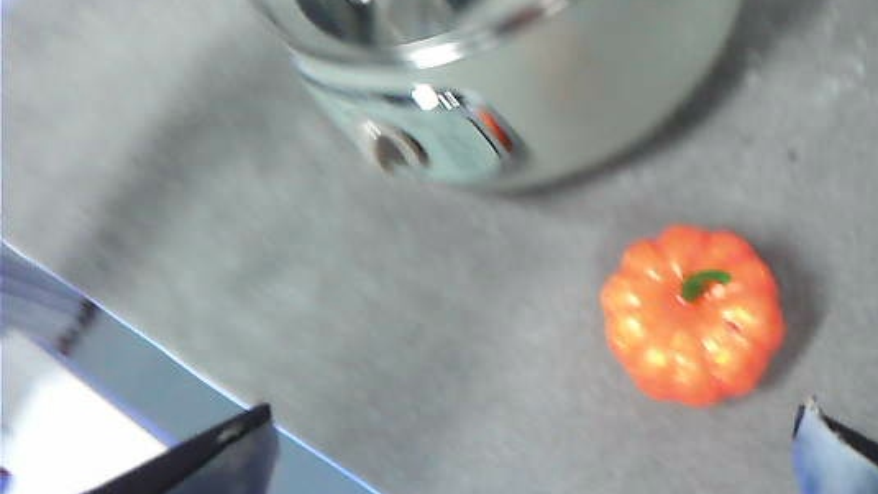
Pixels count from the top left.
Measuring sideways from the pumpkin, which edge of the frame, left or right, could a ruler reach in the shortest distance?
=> right
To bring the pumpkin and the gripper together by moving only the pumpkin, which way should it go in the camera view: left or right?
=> left
